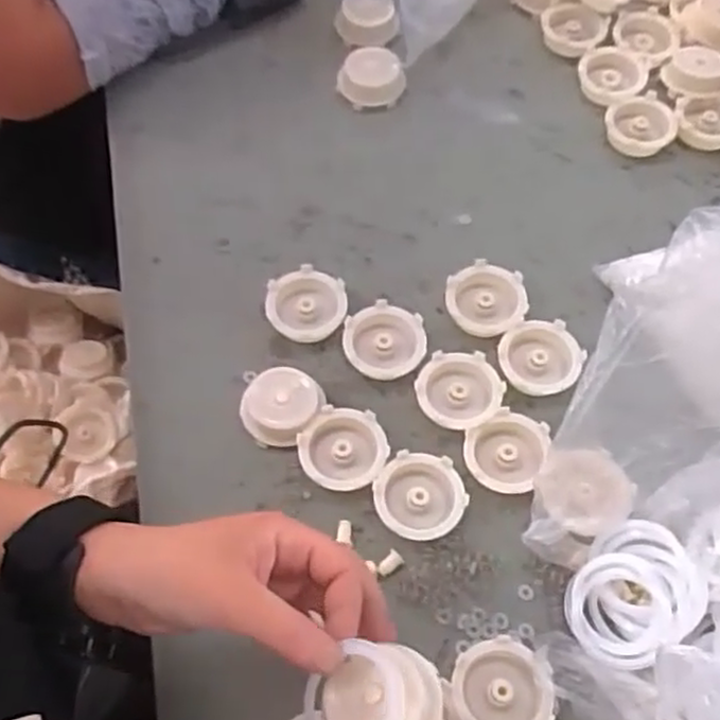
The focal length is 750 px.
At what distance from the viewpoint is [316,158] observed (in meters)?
0.606

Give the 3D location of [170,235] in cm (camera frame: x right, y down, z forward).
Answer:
(-13.8, -8.8, 55.6)

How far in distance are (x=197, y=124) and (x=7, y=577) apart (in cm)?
41.5

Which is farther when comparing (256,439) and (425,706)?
(256,439)

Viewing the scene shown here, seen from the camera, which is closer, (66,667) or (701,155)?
(66,667)

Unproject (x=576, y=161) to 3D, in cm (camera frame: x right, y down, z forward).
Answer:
(16.9, -15.3, 61.5)

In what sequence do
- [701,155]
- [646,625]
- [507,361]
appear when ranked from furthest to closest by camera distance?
[701,155] > [507,361] > [646,625]

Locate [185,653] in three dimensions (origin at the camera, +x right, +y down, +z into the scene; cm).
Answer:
(-9.4, 15.8, 38.7)

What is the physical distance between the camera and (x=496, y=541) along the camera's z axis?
17.83 inches

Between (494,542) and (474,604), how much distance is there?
4.2cm

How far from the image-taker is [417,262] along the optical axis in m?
0.558

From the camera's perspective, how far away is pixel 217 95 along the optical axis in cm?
63.0

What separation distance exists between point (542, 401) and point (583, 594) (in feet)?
0.440

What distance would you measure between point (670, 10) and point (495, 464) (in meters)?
0.447

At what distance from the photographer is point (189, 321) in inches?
20.94

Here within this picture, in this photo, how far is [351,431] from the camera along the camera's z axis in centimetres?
47.6

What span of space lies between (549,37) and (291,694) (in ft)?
1.850

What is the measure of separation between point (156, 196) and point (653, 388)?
1.221 feet

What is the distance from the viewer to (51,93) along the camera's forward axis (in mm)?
602

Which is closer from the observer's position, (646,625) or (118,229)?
(646,625)

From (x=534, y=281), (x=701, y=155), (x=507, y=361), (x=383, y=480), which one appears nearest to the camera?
(x=383, y=480)

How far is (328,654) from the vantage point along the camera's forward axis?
0.305m

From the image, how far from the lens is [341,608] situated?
0.324 metres
